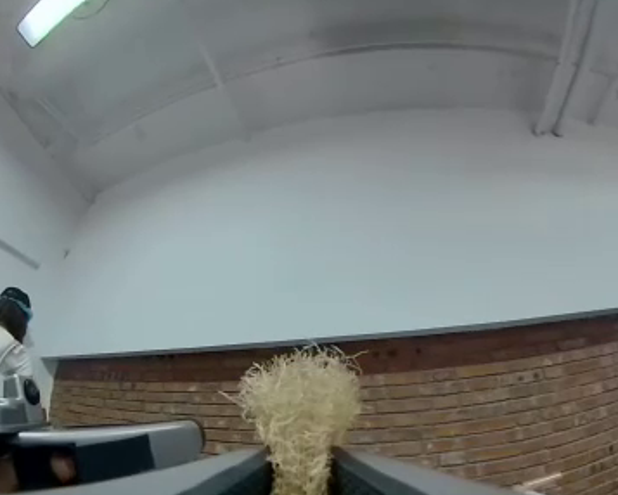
(1) Looking at this photo, is point (490, 269) farther from the camera than point (289, 118)? Return a boolean.
Solution: False
(2) Find which of point (144, 142) and point (198, 340) lies farther from the camera.
Solution: Point (144, 142)
(3) I'd like the distance from the camera to point (352, 347).
Solution: Around 111.9 centimetres
(4) Q: distance between point (198, 340) and point (352, 347)?
Solution: Around 74.1 centimetres
(5) Distance from camera: which is greater, point (104, 108) or point (388, 291)?
Solution: Point (104, 108)
